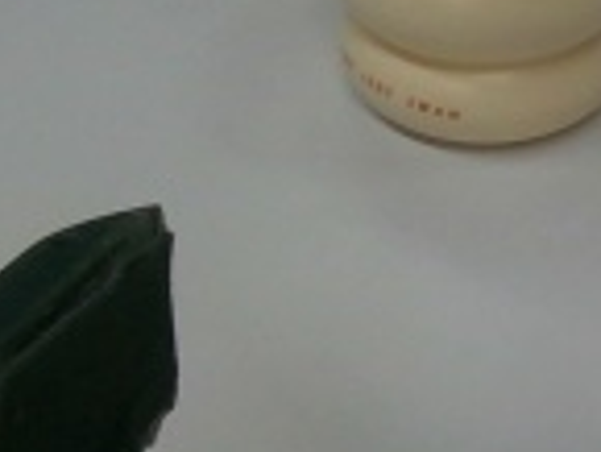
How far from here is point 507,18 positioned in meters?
0.251

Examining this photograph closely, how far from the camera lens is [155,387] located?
0.290ft

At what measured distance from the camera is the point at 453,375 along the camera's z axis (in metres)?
0.234

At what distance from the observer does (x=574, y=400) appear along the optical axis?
22.3 cm

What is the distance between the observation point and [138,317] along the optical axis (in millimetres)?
85

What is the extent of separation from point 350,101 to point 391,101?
32mm

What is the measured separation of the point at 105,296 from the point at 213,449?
0.160 meters

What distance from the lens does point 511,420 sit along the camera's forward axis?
8.73 inches

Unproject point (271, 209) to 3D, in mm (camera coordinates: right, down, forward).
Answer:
(-8, -5, 286)

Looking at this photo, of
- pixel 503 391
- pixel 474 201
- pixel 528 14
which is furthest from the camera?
pixel 474 201

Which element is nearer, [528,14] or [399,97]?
[528,14]

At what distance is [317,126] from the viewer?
0.312 meters

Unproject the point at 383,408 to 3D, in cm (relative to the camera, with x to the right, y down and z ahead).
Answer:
(2.2, 4.6, 23.1)

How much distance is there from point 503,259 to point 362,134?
0.072m

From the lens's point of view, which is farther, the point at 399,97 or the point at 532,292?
the point at 399,97

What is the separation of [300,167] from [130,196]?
0.177ft

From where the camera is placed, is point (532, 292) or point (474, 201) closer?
point (532, 292)

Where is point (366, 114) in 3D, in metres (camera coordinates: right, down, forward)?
(0.024, -0.039, 0.313)

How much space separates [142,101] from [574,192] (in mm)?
156

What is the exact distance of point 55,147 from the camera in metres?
0.322

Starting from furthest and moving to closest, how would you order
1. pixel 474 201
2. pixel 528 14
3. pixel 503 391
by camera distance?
pixel 474 201
pixel 528 14
pixel 503 391

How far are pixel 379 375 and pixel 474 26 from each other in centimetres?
10.2

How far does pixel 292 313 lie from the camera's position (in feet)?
0.845
